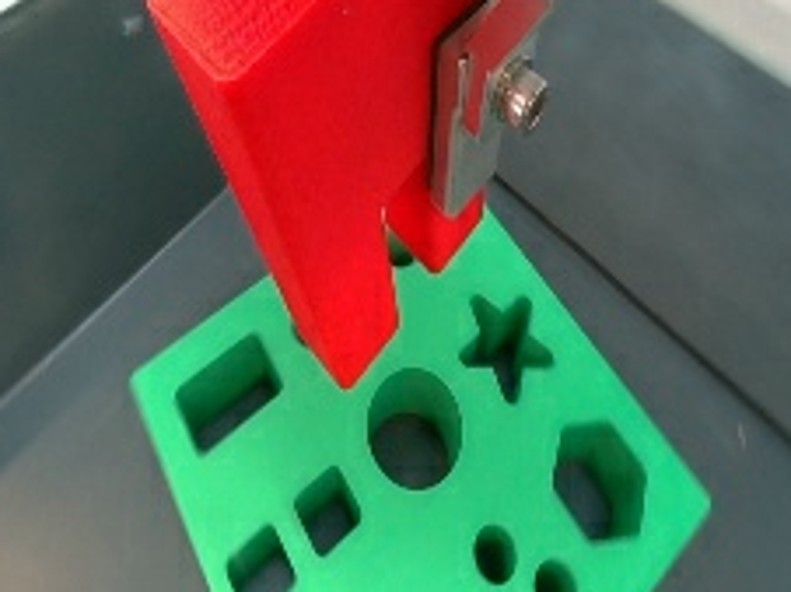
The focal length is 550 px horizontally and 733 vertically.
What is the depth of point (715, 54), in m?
0.36
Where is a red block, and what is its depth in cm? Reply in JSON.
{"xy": [302, 33], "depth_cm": 9.4}
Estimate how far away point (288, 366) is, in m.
0.31
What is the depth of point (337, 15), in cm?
9.8
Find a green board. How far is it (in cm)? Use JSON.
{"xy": [491, 506], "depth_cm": 28.3}
